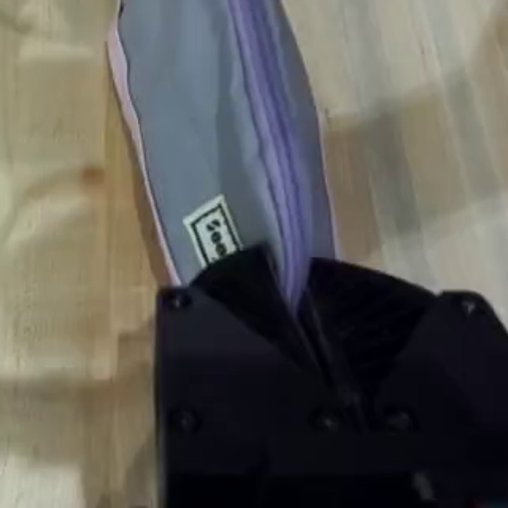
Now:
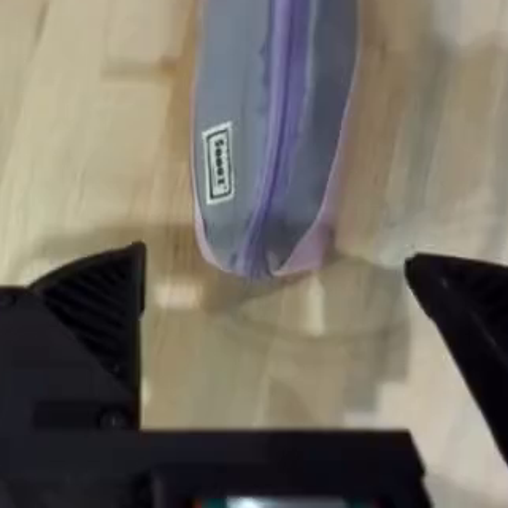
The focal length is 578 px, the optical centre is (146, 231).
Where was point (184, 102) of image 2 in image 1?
[124, 212]
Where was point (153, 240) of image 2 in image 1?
[129, 396]
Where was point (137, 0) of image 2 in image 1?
[36, 108]
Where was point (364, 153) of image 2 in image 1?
[345, 227]
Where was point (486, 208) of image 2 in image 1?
[493, 258]
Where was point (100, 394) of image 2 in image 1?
on the gripper
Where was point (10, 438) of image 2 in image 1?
on the gripper
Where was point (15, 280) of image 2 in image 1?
out of view
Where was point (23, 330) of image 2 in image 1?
on the gripper
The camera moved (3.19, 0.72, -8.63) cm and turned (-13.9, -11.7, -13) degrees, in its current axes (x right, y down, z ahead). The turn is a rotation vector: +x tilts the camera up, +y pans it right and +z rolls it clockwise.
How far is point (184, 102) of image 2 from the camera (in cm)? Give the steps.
Match in image 1: (124, 212)
Lens distortion: small
With the camera's turn undone = (124, 212) rotated by (13.9, 11.7, 13) degrees = (266, 76)
Disparity in x = 266 − 184 = 82 px
Pixels from centre = 266 − 146 = 120 px
Depth = (focal length × move right − pixels from centre × move ahead) / disparity = (578 × 3.19 − 120 × (-8.63)) / 82 = (1843.82 − (-1035.6)) / 82 = 2879.42 / 82 = 35.1 cm
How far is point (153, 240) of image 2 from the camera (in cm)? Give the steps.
Match in image 1: (129, 396)
Lens distortion: small
With the camera's turn undone = (129, 396) rotated by (13.9, 11.7, 13) degrees = (226, 259)
Disparity in x = 226 − 153 = 73 px
Pixels from centre = 226 − 146 = 80 px
Depth = (focal length × move right − pixels from centre × move ahead) / disparity = (578 × 3.19 − 80 × (-8.63)) / 73 = (1843.82 − (-690.4)) / 73 = 2534.22 / 73 = 34.7 cm
